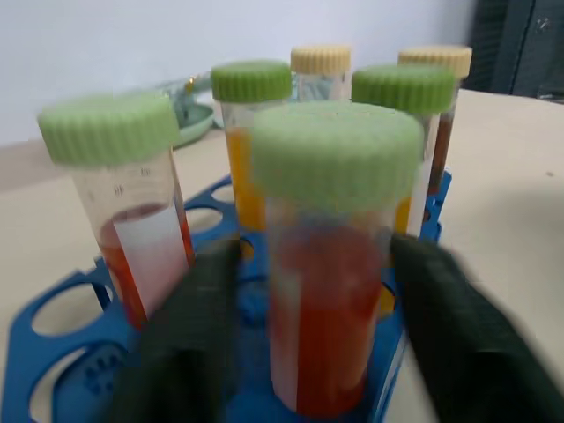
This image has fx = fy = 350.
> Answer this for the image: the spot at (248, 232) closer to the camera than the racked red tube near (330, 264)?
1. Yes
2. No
2.
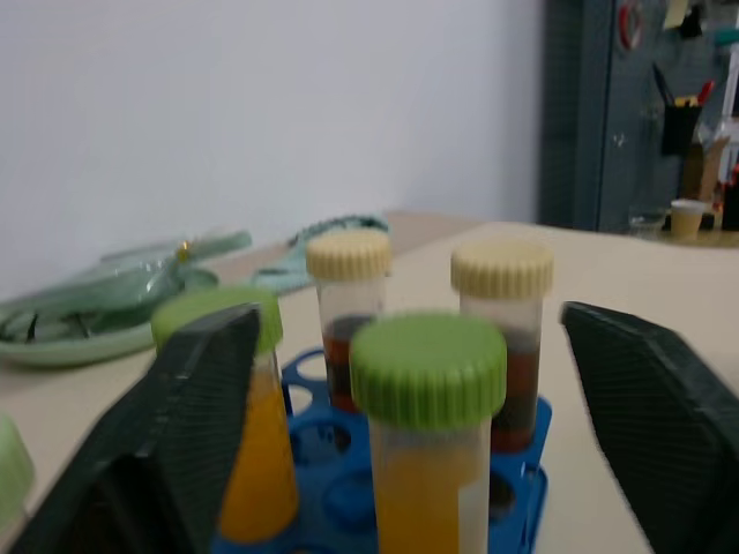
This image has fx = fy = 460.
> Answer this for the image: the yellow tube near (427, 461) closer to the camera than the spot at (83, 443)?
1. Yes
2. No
2.
